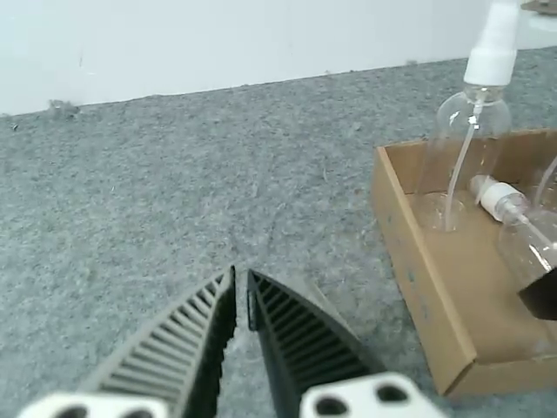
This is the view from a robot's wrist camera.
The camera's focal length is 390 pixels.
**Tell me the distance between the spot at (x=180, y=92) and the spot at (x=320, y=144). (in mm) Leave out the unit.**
254

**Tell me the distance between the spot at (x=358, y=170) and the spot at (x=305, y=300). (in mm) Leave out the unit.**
317

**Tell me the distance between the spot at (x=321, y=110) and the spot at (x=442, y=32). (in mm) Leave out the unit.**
213

